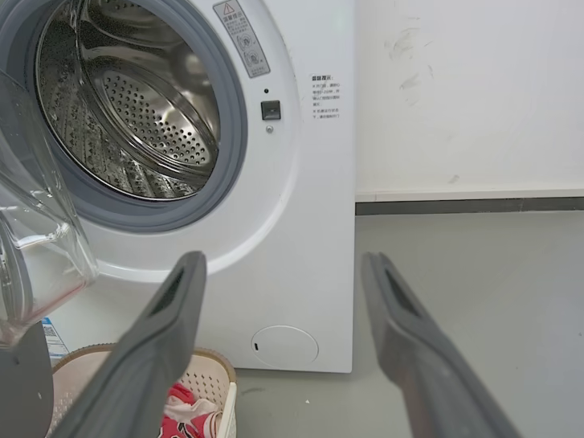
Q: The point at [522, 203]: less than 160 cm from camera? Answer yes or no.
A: Yes
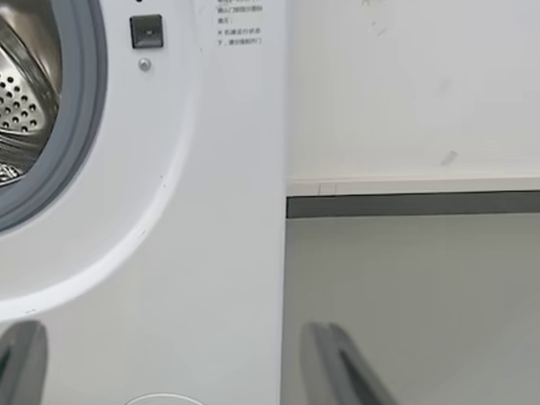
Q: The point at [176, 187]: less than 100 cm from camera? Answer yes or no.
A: Yes
